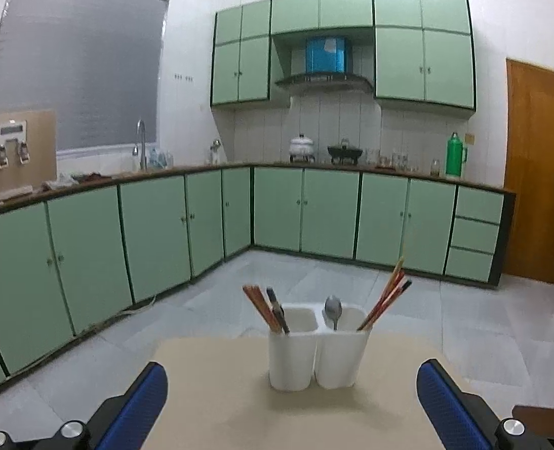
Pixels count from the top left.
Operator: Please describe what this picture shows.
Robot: The picture shows a kitchen with green cabinets along the walls and, in the foreground, a table bearing a white holder filled with utensils.
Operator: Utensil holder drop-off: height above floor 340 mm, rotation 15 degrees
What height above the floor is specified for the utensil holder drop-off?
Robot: 340 mm
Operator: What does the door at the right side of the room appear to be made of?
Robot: The door appears to be made of wood.
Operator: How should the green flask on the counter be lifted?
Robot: Upright, with a secure grip.
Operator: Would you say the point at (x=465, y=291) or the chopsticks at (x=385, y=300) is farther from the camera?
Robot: The point at (x=465, y=291).
